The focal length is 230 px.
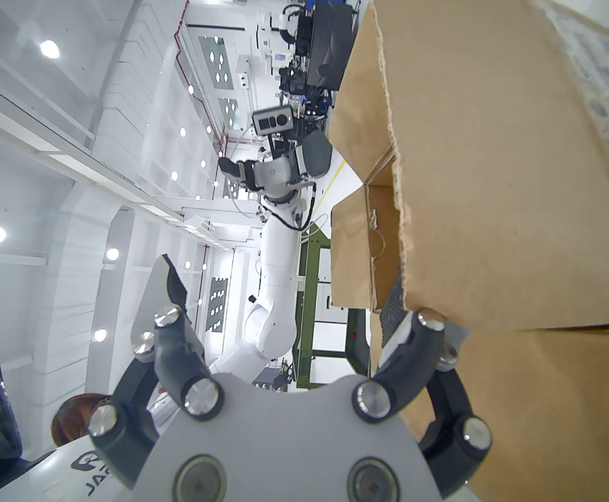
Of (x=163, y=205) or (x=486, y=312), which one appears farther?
(x=163, y=205)

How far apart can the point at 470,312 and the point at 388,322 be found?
29 millimetres

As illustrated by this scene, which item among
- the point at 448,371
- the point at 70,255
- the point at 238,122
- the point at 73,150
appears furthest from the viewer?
the point at 238,122

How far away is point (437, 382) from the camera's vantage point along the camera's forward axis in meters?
0.073

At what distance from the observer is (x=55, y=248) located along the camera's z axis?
348.7 cm

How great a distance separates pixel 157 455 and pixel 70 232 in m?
5.181

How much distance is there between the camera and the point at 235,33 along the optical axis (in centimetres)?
506.6

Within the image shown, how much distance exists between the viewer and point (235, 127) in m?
6.972

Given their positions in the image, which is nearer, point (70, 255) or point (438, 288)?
point (438, 288)

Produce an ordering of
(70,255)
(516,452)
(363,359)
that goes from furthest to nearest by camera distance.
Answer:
(70,255), (363,359), (516,452)

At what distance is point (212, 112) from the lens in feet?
21.590

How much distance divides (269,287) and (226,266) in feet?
24.340

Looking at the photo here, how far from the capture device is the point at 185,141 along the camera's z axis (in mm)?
6067

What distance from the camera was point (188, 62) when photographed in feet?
17.785

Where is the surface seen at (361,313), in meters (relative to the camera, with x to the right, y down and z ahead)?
(0.354, 0.388, 1.190)

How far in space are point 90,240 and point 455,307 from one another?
5.533m

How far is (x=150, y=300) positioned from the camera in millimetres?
91

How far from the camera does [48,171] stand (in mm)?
3140

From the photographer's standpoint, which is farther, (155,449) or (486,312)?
(486,312)

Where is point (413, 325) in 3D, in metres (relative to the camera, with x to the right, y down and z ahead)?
(0.038, 0.027, 0.071)

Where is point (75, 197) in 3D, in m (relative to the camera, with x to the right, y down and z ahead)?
(-3.708, -0.730, 3.676)

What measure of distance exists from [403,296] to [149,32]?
242.67 inches

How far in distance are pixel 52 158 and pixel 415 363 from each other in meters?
4.419
